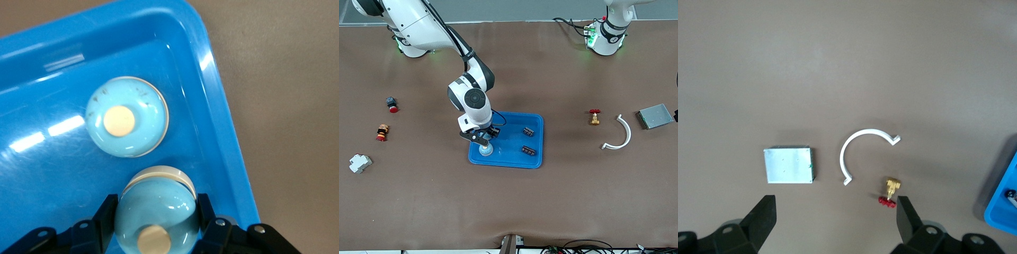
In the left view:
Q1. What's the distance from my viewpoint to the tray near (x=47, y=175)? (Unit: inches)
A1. about 7 inches

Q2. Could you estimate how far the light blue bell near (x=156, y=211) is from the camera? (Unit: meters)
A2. about 0.12 meters

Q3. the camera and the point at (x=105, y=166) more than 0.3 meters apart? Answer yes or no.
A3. no

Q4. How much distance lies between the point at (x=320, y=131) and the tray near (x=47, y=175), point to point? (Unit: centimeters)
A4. about 24 centimeters

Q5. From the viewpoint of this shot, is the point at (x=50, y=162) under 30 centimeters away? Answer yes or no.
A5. yes

